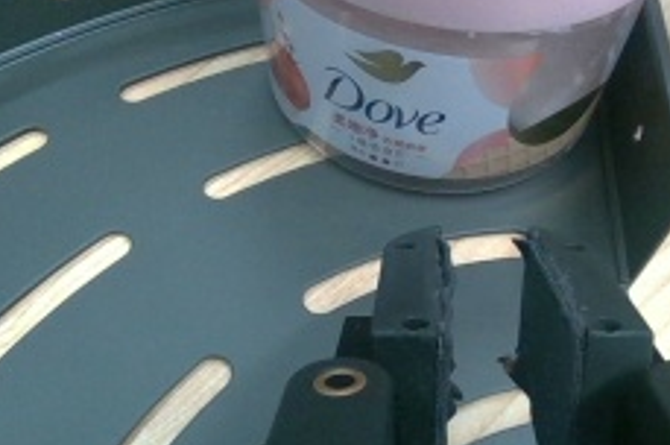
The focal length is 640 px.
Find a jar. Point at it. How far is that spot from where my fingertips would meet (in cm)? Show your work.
Where the fingertips would meet: at (478, 306), depth ≈ 11.4 cm
Jar: at (449, 21), depth ≈ 11.5 cm
Ahead = object depth - fingertip depth = 11.5 - 11.4 = 0.1 cm
Right of the fingertips ≈ -0.5 cm
Down from the fingertips ≈ -5.2 cm
Straight-line distance = √(ahead² + right² + down²) = √(0.1² + (-0.5)² + (-5.2)²) = 5.2 cm
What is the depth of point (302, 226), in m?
0.15
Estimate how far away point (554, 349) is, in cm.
8.1
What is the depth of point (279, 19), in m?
0.14
